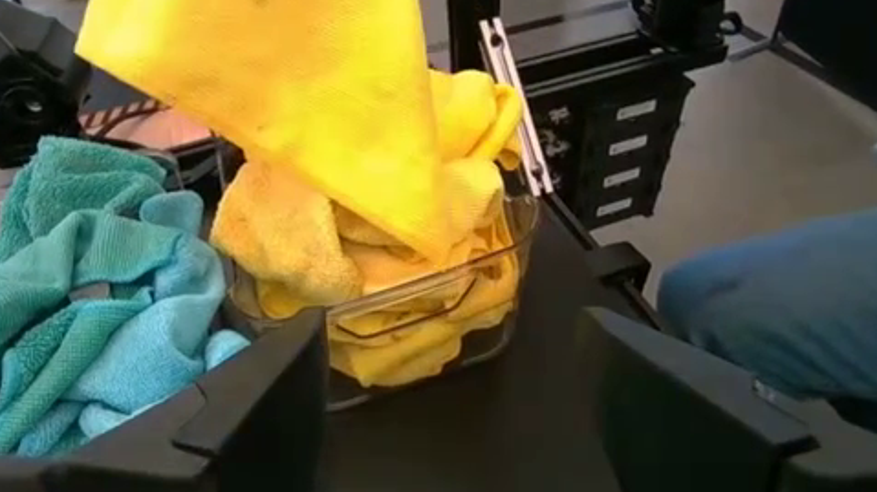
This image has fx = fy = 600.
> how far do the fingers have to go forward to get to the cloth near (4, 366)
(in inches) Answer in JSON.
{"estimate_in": 4.5}
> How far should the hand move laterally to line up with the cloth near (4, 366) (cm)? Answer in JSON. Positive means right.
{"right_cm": -17.6}
